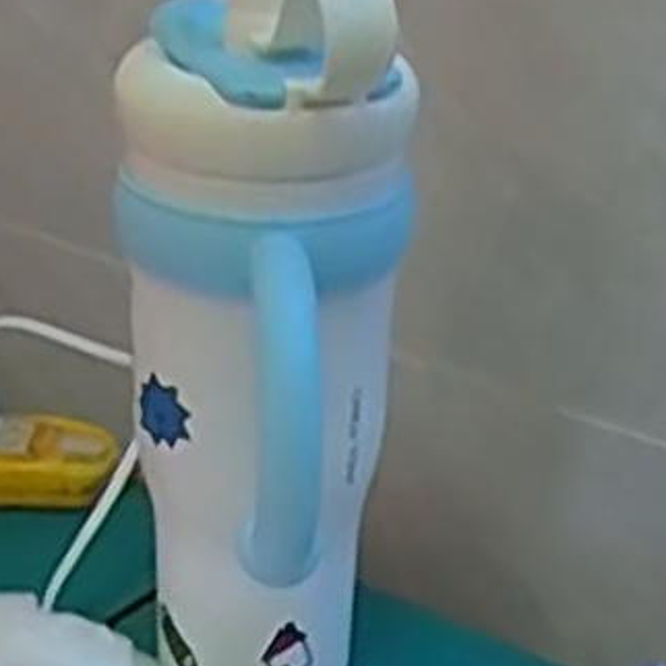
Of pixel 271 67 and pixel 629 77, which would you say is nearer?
pixel 271 67

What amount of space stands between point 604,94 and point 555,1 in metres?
0.046

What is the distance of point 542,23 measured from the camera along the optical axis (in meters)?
0.716

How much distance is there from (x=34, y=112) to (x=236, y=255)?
0.487m

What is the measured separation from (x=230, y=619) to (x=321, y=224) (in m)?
0.165

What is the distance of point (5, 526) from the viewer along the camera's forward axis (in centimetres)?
73.3

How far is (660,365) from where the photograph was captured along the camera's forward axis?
723 millimetres

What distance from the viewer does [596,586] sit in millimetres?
768

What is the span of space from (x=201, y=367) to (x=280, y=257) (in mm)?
62

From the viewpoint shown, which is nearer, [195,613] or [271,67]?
[271,67]

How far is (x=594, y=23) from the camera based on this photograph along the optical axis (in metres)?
0.695

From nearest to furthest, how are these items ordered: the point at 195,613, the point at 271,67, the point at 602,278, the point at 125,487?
the point at 271,67, the point at 195,613, the point at 125,487, the point at 602,278

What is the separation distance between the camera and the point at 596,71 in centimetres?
70.1

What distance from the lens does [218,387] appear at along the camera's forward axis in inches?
21.20

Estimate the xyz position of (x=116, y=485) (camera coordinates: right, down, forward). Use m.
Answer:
(-0.090, 0.063, 0.649)

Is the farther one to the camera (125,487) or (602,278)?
(602,278)

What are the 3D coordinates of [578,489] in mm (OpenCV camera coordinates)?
(119, 76, 762)

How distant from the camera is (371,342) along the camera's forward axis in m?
0.548

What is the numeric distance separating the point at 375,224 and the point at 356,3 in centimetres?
8.6

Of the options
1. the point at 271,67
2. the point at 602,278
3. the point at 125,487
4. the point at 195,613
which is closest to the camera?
the point at 271,67

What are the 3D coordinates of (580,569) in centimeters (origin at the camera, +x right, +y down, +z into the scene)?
(12.2, 11.7, 77.3)

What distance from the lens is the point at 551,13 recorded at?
2.325 feet

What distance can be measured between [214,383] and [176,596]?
0.098m
